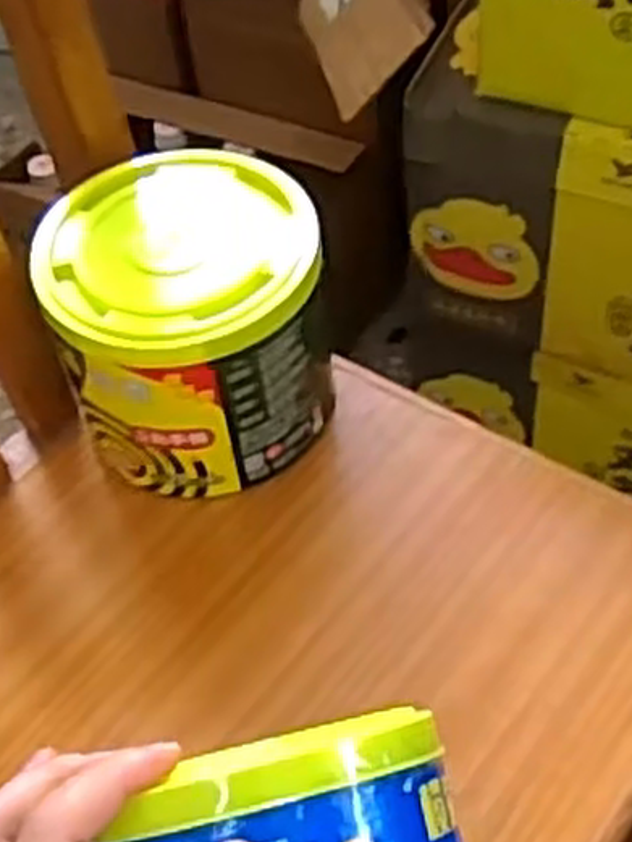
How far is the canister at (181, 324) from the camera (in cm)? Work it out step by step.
Edges: (187, 149), (187, 499)
Physical span ≈ 17.8 cm
Span in pixels = 499 - 149 = 350 px
Focal length ≈ 1160 px
Depth = focal length * physical span / span in pixels = 1160 * 17.8 / 350 = 59.0 cm
